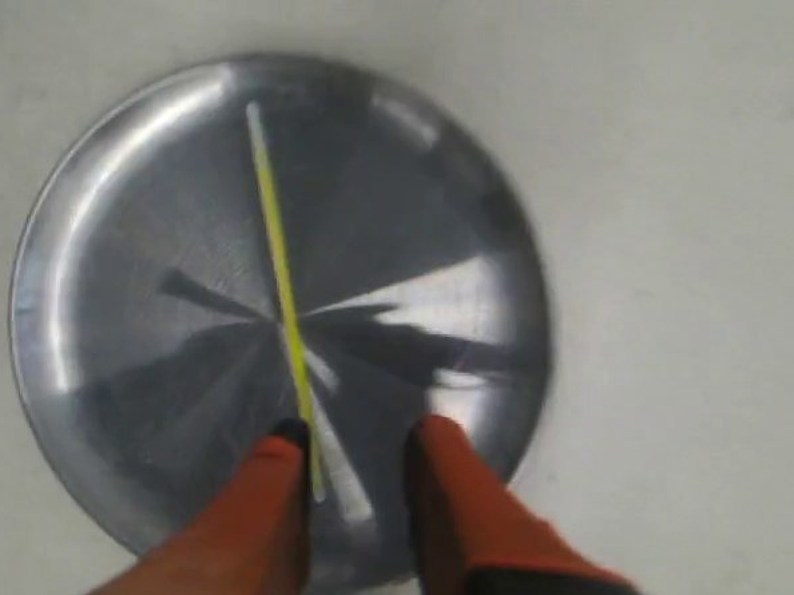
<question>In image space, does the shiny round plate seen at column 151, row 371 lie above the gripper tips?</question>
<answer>yes</answer>
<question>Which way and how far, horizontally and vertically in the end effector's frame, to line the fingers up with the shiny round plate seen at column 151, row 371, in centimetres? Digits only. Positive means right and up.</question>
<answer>[-10.1, -7.6]</answer>
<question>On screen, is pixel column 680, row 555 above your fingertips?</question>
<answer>no</answer>
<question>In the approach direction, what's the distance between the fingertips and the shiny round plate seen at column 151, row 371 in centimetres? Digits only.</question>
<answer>18.9</answer>
